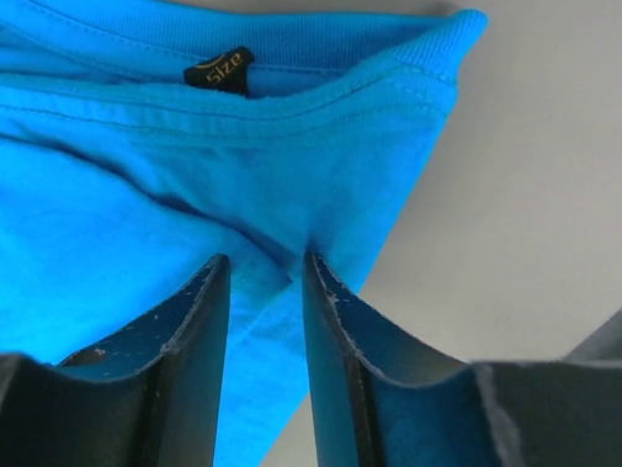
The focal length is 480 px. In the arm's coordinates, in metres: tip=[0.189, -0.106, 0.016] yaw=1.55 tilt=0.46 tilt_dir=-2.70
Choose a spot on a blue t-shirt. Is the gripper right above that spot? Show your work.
Blue t-shirt: at (62, 180)
Spot straight below the gripper: (265, 261)
Offset right in the image ≈ -0.057 m
Offset up in the image ≈ 0.028 m
Image right, in the arm's axes = (cos(yaw), sin(yaw)) = (cos(1.55), sin(1.55)) = (0.021, 1.000)
Image up, in the arm's axes = (-sin(yaw), cos(yaw)) = (-1.000, 0.021)
Move = offset right · image right + offset up · image up = -0.057 · (0.021, 1.000) + 0.028 · (-1.000, 0.021) = (-0.029, -0.056) m
Goal = tip + move = (0.189, -0.106) + (-0.029, -0.056) = (0.160, -0.162) m
Length of the move = √((-0.029)² + (-0.056)²) = 0.063 m
Lined up (within 0.02 m)? 0.063 ≥ 0.02, so no
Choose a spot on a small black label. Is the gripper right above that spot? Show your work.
Small black label: at (223, 74)
Spot straight below the gripper: (265, 261)
Offset right in the image ≈ -0.010 m
Offset up in the image ≈ 0.058 m
Image right, in the arm's axes = (cos(yaw), sin(yaw)) = (cos(1.55), sin(1.55)) = (0.021, 1.000)
Image up, in the arm's axes = (-sin(yaw), cos(yaw)) = (-1.000, 0.021)
Move = offset right · image right + offset up · image up = -0.010 · (0.021, 1.000) + 0.058 · (-1.000, 0.021) = (-0.058, -0.009) m
Goal = tip + move = (0.189, -0.106) + (-0.058, -0.009) = (0.131, -0.115) m
Length of the move = √((-0.058)² + (-0.009)²) = 0.059 m
Lined up (within 0.02 m)? 0.059 ≥ 0.02, so no
